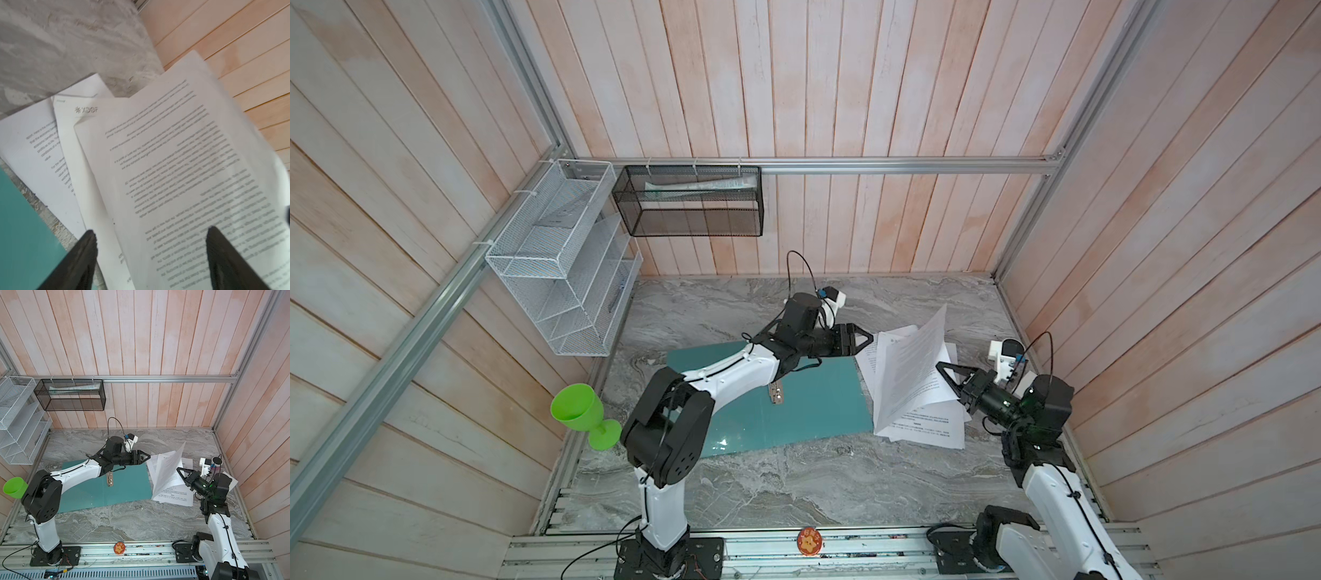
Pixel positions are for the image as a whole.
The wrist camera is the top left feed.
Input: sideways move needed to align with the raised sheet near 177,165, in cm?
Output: 3.4 cm right
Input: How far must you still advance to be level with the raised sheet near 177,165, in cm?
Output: 12.0 cm
